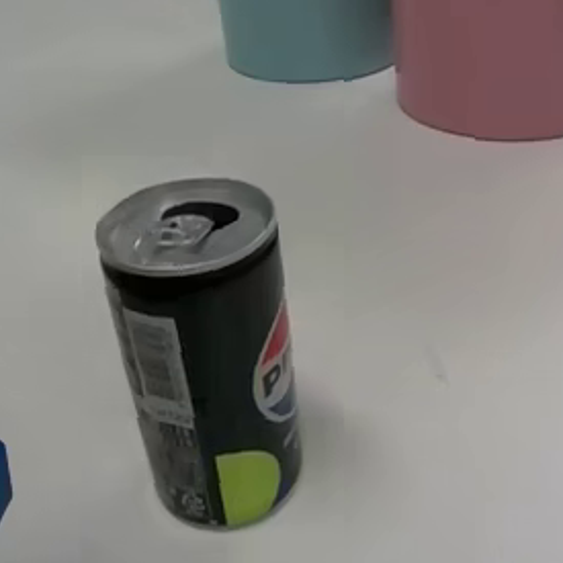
Grasp planning: width of the can located at <201, 355>? Report lengths in metres. No need to be exact. Just the number. 0.05
Give me a length estimate for the can located at <201, 355>. Report lengths in metres. No need to be exact. Just the number. 0.11
